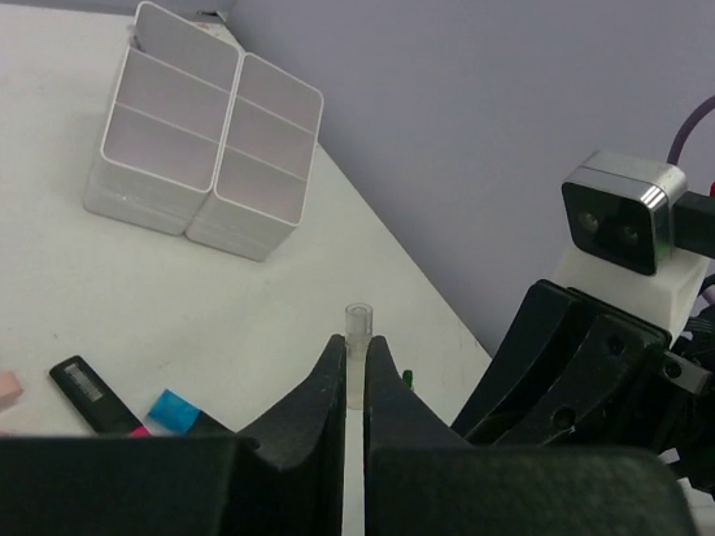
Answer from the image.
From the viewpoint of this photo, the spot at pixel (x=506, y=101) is 25.5 inches away.
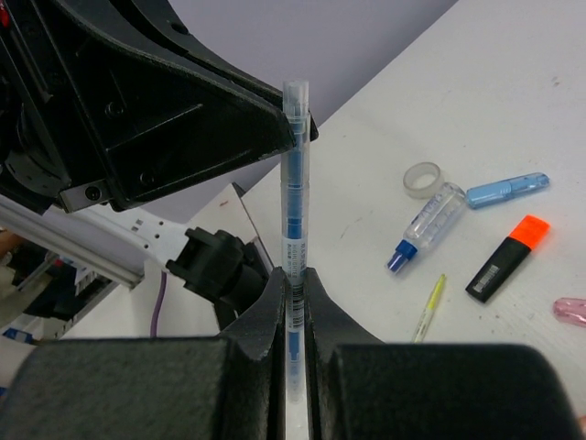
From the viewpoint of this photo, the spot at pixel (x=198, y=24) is 22.7 inches away.
